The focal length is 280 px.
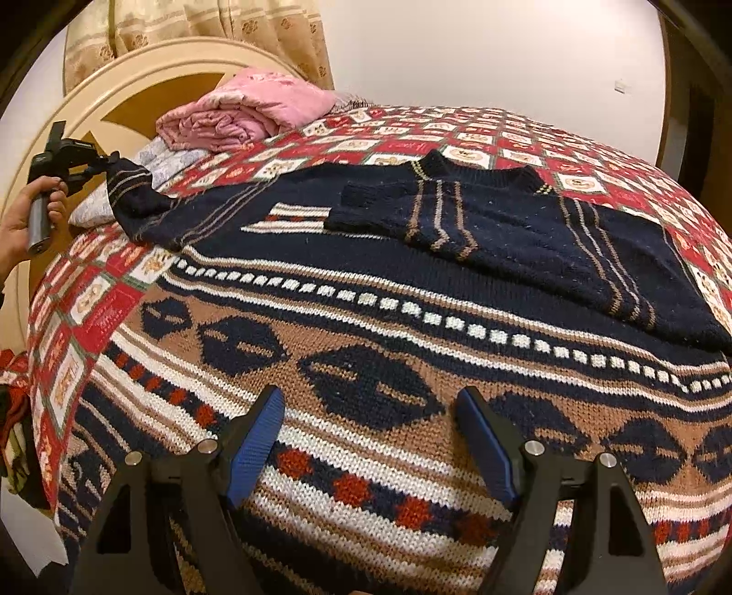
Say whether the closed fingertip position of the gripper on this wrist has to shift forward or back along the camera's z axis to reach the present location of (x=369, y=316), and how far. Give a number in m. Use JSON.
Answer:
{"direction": "forward", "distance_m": 0.021}

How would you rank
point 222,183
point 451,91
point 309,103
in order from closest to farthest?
1. point 222,183
2. point 309,103
3. point 451,91

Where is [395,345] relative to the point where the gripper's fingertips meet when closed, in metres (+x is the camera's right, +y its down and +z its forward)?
(0.012, -0.021, 0.007)

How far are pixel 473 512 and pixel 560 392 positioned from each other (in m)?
0.072

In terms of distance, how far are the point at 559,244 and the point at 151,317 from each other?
1.036 ft

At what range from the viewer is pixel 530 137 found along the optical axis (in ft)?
1.739

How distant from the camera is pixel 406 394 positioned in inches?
4.60

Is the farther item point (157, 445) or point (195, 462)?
point (157, 445)

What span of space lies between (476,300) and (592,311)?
0.085m

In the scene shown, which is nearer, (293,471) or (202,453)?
(202,453)

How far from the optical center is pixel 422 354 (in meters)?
0.131

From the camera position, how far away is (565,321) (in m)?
0.140

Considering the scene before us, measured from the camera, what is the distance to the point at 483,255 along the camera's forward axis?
171 mm

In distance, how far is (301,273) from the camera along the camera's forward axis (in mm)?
180

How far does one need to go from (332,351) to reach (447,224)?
0.133 meters

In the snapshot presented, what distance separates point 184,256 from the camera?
0.208m

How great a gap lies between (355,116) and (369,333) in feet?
2.616

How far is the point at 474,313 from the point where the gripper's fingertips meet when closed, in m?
0.071

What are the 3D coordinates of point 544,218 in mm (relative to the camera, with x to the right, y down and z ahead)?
(161, -88, 211)

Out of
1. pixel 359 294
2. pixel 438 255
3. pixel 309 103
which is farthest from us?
pixel 309 103

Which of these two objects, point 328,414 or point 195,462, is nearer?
point 195,462

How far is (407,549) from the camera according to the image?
0.239ft

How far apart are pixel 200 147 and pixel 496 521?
988 millimetres

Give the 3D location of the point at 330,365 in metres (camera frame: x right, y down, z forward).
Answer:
(-0.018, 0.024, 0.128)

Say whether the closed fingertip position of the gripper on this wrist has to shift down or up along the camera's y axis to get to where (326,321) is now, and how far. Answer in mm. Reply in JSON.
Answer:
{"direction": "up", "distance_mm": 33}

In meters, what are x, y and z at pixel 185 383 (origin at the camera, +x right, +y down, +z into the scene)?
(-0.098, 0.037, 0.124)

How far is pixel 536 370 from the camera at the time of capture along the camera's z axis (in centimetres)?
12.1
